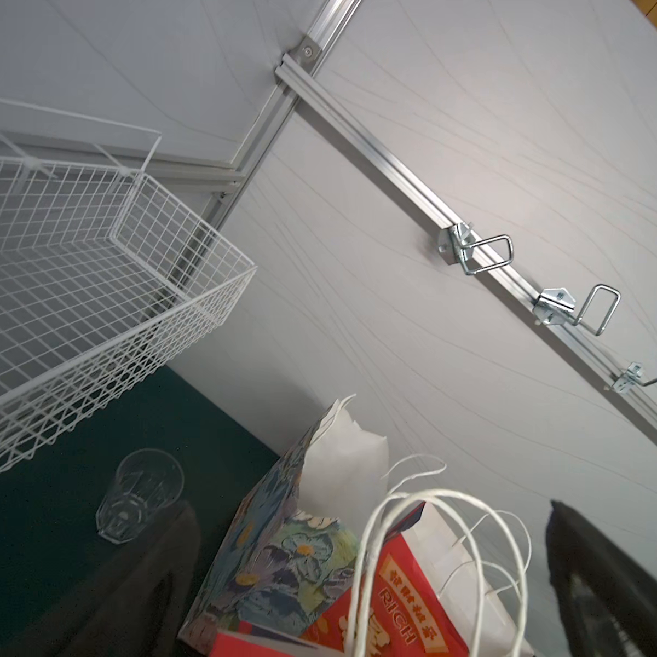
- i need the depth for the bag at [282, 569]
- From the viewpoint of this photo, the bag at [282, 569] is 400 millimetres away.
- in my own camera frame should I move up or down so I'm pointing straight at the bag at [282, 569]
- Judging by the wrist camera, the tool tip reaches alignment with the bag at [282, 569] by moving down.
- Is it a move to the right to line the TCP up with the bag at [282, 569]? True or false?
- false
